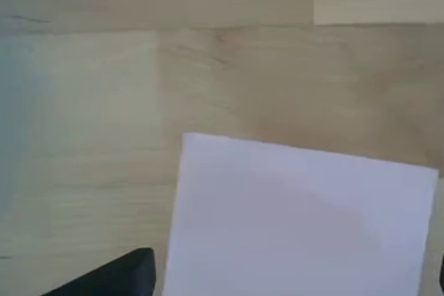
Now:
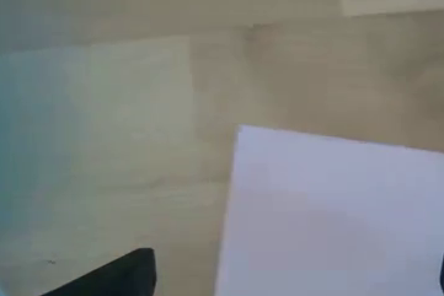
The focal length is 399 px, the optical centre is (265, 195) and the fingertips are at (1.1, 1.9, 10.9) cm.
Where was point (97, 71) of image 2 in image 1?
[55, 65]
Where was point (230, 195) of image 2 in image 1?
[176, 200]
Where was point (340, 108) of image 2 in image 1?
[305, 117]
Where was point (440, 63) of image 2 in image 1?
[412, 78]
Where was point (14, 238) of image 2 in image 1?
out of view
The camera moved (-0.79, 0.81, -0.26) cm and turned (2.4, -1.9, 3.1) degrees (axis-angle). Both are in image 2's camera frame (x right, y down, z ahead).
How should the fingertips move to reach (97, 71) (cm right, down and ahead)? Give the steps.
Match in image 1: (55, 65)
Lens distortion: small
With the camera's turn undone = (55, 65) rotated by (-2.4, 1.9, -3.1) degrees = (68, 96)
Disparity in x = 68 - 97 = -29 px
Pixels from centre = 68 - 265 = -197 px
Depth = (focal length · move right - pixels from centre · move ahead) / disparity = (399 · (-0.79) - (-197) · (-0.26)) / (-29) = (-315.21 - 51.22) / (-29) = -366.43 / (-29) = 12.6 cm
Right of the camera = (x - centre x) · depth / focal length = (97 - 265) · 12.6 / 399 = -5.3 cm
Down from the camera = (y - centre y) · depth / focal length = (71 - 195) · 12.6 / 399 = -3.9 cm
Offset = (right, down, depth) - fingertips = (-5.3, -3.9, 12.6) - (1.1, 1.9, 10.9) = (-6.4, -5.8, 1.7) cm
Between the fingers? no
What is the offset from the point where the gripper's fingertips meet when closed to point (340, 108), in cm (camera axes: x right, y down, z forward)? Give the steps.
Match in image 1: (305, 117)
Lens distortion: small
With the camera's turn undone = (305, 117) rotated by (-2.4, 1.9, -3.1) degrees = (314, 132)
Disparity in x = 314 - 340 = -26 px
Pixels from centre = 314 - 265 = 49 px
Depth = (focal length · move right - pixels from centre · move ahead) / disparity = (399 · (-0.79) - 49 · (-0.26)) / (-26) = (-315.21 - (-12.74)) / (-26) = -302.47 / (-26) = 11.6 cm
Right of the camera = (x - centre x) · depth / focal length = (340 - 265) · 11.6 / 399 = 2.2 cm
Down from the camera = (y - centre y) · depth / focal length = (108 - 195) · 11.6 / 399 = -2.5 cm
Offset = (right, down, depth) - fingertips = (2.2, -2.5, 11.6) - (1.1, 1.9, 10.9) = (1.1, -4.4, 0.7) cm
Between the fingers? no
